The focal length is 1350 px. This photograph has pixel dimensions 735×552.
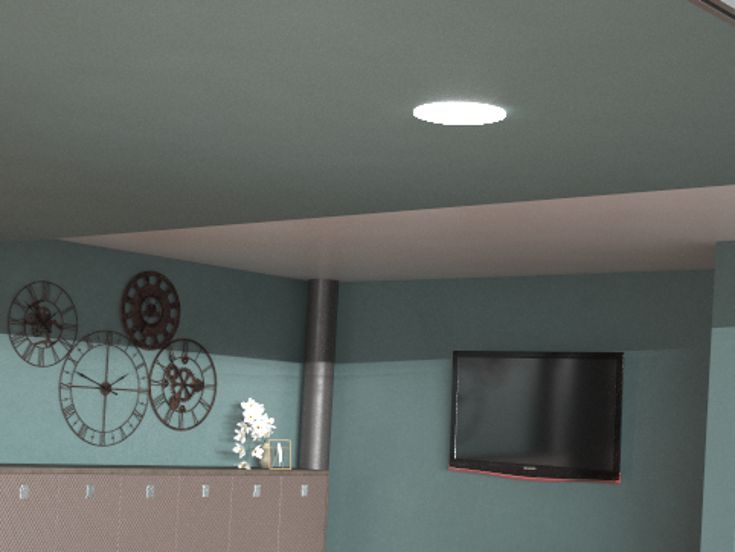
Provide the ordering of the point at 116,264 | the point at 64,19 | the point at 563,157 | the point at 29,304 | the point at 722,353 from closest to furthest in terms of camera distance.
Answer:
the point at 64,19, the point at 563,157, the point at 722,353, the point at 29,304, the point at 116,264

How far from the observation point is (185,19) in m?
2.92

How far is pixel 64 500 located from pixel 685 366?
3840 millimetres

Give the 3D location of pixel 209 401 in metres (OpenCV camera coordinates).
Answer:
(-1.10, 0.88, 9.37)

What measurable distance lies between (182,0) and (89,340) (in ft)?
19.8

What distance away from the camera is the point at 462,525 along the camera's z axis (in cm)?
924

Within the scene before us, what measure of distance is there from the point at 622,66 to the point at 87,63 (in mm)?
1268

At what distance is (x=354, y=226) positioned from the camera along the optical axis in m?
7.24

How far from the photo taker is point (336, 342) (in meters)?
10.2

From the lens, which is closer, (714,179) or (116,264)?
(714,179)

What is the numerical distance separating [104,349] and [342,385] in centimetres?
210

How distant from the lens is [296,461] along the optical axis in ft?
33.0

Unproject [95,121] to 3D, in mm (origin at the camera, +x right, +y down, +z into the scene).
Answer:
(-798, -452, 3973)

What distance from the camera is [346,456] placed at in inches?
392

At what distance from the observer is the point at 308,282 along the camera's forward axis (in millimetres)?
10107

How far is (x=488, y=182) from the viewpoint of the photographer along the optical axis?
4687mm

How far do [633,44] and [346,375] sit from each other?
7206mm

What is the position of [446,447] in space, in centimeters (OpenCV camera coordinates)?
(55, 120, 941)

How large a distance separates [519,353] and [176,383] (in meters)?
2.31

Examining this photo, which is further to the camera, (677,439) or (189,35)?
(677,439)

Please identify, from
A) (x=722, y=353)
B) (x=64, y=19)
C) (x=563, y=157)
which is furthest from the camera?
(x=722, y=353)

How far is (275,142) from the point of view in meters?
4.17

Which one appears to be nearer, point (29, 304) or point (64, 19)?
point (64, 19)
